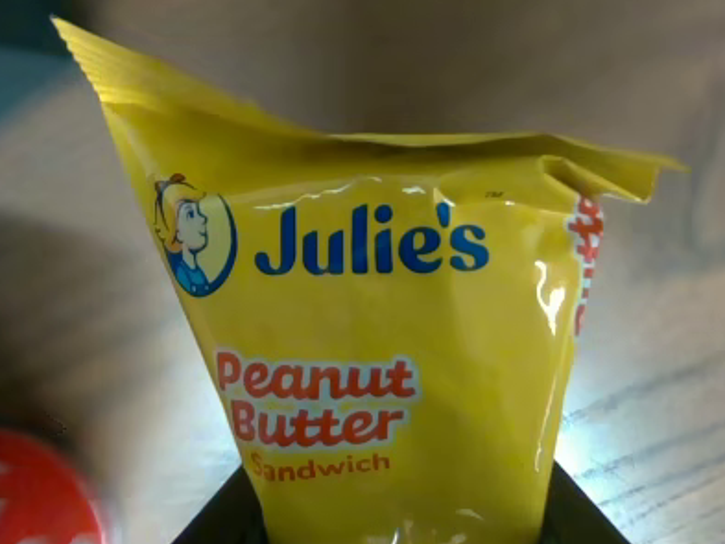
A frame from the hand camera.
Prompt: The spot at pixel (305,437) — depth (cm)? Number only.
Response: 6.9

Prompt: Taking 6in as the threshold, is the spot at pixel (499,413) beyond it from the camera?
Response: no

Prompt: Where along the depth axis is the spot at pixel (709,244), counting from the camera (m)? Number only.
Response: 0.143

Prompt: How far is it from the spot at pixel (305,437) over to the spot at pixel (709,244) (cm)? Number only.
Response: 12.0

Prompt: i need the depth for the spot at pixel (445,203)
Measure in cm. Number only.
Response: 6.6

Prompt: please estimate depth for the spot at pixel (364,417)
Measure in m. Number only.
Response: 0.069

